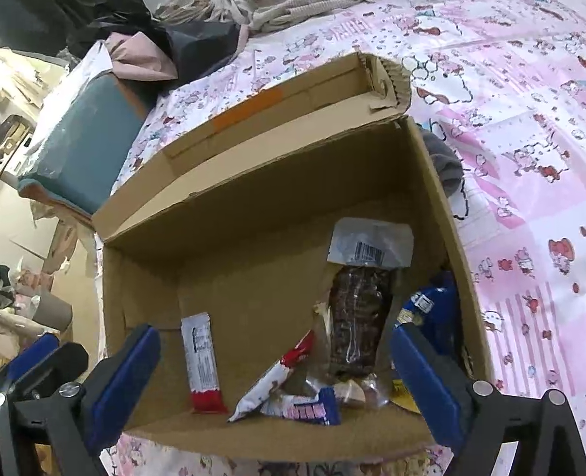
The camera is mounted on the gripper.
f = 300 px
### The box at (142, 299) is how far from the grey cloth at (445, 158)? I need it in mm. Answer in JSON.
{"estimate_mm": 327}

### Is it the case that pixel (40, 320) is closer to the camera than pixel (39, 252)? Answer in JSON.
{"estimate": true}

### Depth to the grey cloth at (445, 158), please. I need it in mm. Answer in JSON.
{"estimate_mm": 249}

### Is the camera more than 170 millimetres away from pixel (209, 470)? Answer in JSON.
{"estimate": true}

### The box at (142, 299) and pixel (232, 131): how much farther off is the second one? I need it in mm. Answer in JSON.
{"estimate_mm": 83}

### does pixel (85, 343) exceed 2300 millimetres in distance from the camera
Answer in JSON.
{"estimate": false}

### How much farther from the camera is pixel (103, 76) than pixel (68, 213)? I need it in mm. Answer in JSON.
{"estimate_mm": 153}

